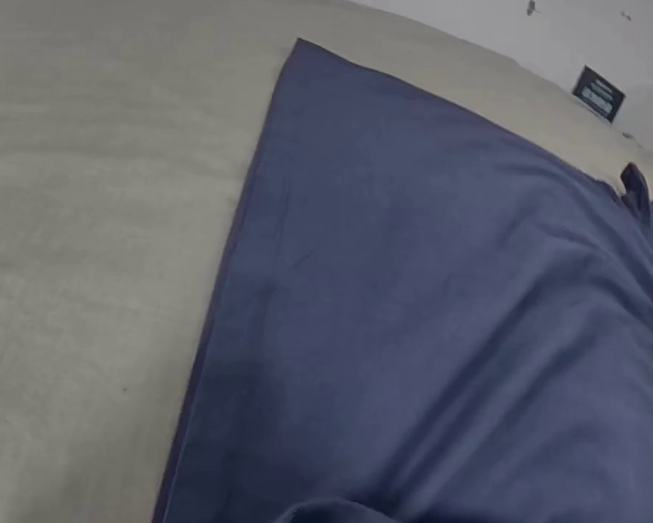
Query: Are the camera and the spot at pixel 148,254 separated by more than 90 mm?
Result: yes
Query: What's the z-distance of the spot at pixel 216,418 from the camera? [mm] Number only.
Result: 134
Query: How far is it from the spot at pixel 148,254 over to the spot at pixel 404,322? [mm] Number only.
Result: 123
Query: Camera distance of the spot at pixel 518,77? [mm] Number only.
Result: 826
